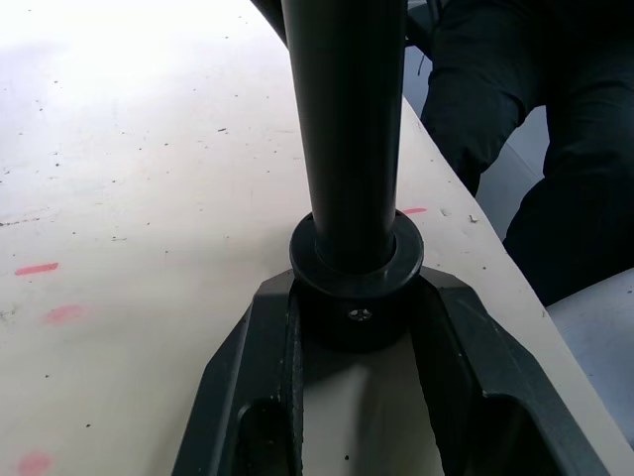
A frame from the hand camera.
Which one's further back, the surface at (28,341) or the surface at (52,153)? The surface at (52,153)
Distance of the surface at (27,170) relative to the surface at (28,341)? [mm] Approximately 73 mm
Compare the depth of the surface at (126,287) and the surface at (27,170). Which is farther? The surface at (27,170)
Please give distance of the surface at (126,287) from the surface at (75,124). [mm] Approximately 90 mm
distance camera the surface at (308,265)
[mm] Approximately 81 mm
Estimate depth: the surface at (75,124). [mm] Approximately 155 mm
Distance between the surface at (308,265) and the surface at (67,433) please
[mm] Approximately 62 mm
